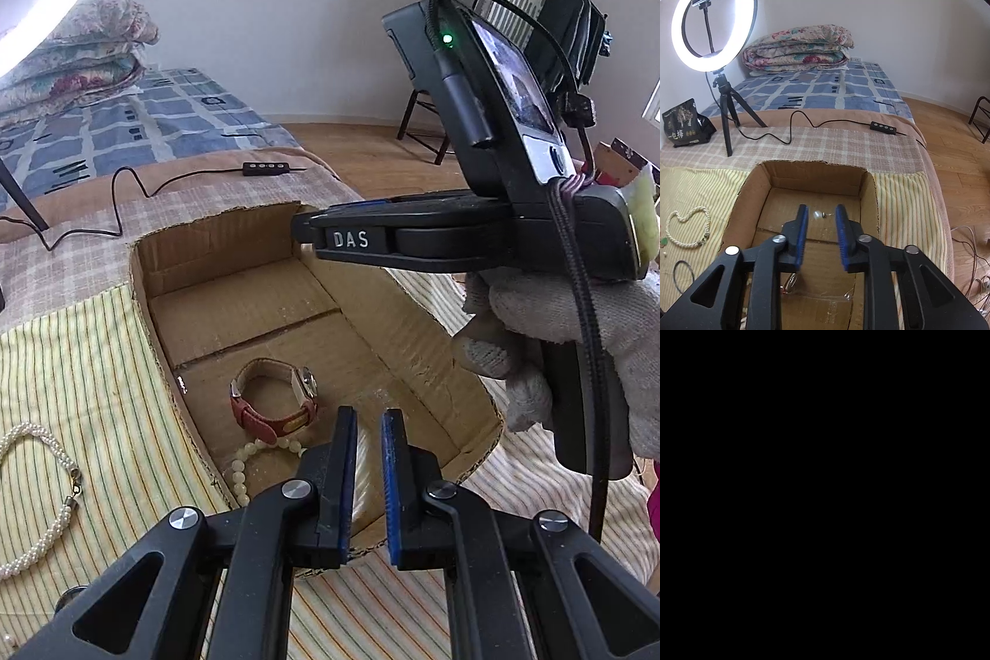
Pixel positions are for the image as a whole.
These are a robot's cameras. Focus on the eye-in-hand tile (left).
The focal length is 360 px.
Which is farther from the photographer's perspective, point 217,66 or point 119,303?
point 217,66

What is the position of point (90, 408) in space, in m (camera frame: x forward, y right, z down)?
(0.214, -0.174, 0.055)

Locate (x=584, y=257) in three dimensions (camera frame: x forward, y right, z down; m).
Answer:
(0.079, 0.068, -0.020)

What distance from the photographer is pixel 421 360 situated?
0.860 ft

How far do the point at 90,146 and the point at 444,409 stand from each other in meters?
0.735

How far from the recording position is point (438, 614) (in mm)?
168

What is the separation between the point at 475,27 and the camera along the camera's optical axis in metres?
0.079

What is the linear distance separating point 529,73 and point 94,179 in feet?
1.743

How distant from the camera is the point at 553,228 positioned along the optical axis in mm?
83

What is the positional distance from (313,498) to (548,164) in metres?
0.116

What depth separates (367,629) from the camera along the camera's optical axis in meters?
0.159

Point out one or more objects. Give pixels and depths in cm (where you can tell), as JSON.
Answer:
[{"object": "cream bead bracelet", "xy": [264, 456]}, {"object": "open cardboard box", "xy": [414, 320], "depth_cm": 26.0}, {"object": "white pearl necklace", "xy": [7, 520]}, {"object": "red-strapped watch", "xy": [275, 399], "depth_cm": 24.8}]

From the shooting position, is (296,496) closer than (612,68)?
Yes

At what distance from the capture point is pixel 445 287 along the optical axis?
372 mm

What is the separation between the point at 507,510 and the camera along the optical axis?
0.220m

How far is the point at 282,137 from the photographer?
0.636 metres

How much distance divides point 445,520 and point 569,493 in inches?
10.08

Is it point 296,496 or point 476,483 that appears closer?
point 296,496
